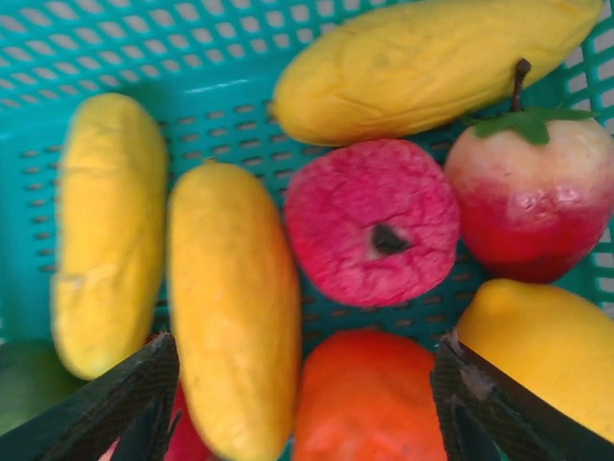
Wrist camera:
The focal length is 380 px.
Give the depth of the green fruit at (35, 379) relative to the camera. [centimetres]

15.7cm

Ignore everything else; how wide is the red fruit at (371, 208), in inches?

2.3in

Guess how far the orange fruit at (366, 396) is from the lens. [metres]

0.127m

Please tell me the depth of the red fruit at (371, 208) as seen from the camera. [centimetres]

12.4cm

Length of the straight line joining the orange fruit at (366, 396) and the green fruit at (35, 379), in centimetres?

13.7cm

